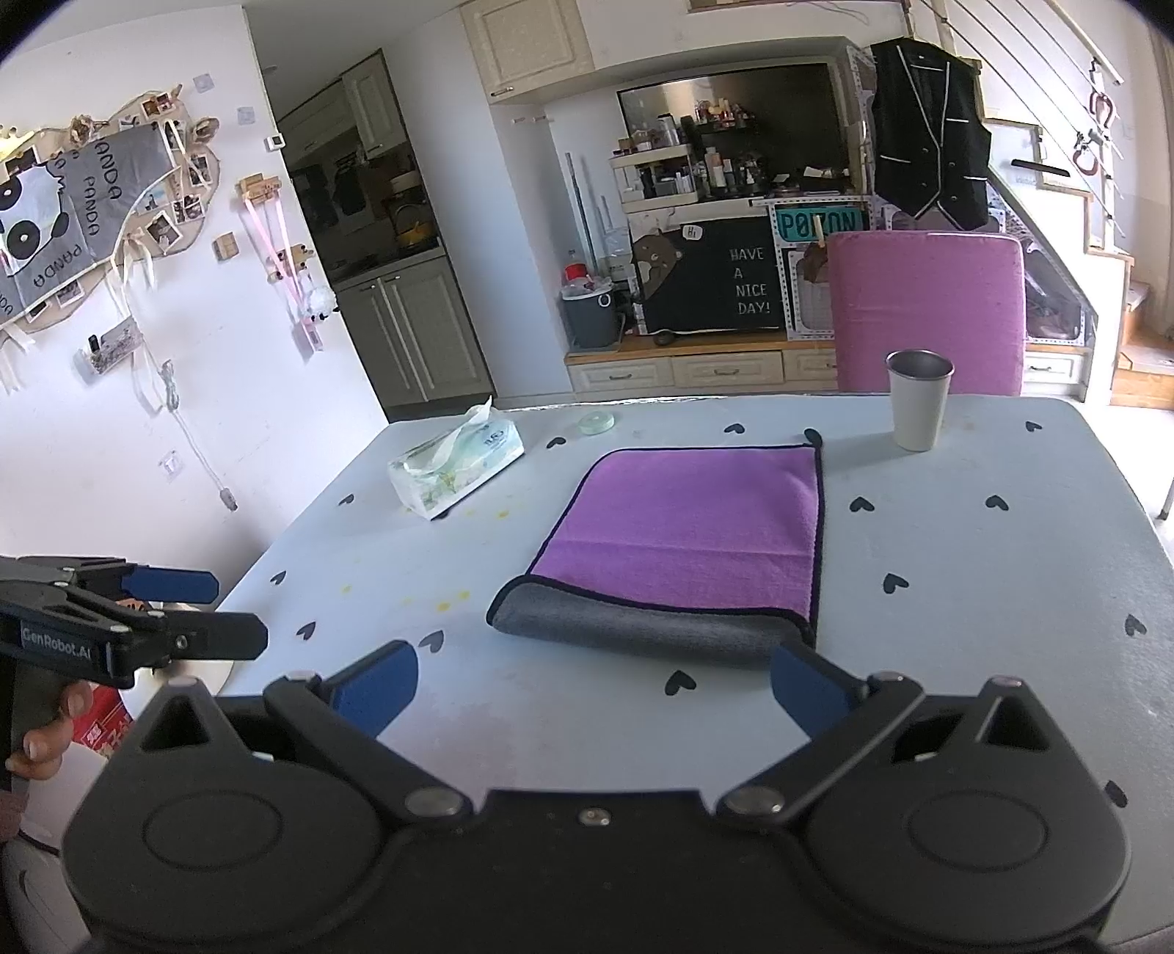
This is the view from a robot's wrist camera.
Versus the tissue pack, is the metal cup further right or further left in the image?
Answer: right
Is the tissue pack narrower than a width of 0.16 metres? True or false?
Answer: true
